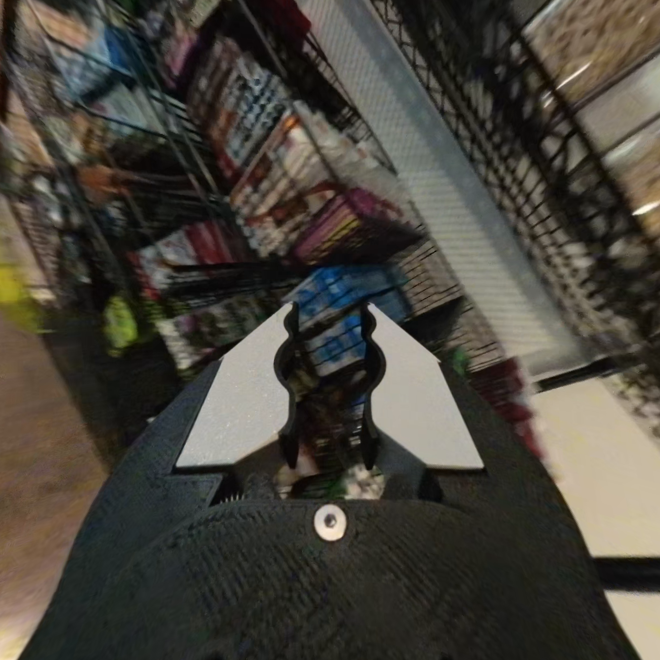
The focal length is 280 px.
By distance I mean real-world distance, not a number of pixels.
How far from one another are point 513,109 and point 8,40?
97.1 centimetres

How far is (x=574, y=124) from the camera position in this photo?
0.628ft

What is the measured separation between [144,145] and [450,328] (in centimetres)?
70.6

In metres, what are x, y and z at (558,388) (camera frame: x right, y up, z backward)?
(0.510, -0.130, -0.619)

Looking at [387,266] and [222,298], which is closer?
[387,266]

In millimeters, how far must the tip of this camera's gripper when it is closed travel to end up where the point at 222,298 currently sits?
520

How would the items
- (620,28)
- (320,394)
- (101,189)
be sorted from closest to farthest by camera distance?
(620,28)
(320,394)
(101,189)

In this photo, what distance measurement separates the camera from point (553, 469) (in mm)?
333

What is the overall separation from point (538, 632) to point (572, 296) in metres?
0.654

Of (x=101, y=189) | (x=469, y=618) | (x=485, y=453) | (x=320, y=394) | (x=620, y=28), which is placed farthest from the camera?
(x=101, y=189)

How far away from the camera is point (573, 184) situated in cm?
20.4

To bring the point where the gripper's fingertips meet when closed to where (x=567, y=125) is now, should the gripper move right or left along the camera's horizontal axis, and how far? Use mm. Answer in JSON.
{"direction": "right", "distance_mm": 167}

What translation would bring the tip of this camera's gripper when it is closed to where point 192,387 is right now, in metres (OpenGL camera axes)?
(-0.041, -0.032, 0.070)

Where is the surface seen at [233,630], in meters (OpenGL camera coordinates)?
(-0.013, -0.042, -0.038)

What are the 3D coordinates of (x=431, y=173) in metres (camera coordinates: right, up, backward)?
(0.235, 0.363, -0.641)

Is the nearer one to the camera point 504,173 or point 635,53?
point 635,53

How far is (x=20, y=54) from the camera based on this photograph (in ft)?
1.931

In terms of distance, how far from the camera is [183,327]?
0.555 metres

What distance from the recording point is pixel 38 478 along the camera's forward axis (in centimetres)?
82.7

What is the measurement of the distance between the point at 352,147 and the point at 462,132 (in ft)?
1.200

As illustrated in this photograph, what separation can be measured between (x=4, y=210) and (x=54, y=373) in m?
0.518

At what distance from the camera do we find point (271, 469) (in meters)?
0.072

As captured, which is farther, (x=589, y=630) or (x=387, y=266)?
(x=387, y=266)

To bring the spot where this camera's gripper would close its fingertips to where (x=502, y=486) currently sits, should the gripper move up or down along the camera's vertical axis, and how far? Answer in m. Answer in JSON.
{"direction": "down", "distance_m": 0.048}

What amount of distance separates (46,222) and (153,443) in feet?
2.962

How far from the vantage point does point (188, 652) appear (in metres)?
0.037

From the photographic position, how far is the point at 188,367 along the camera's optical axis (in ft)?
1.785
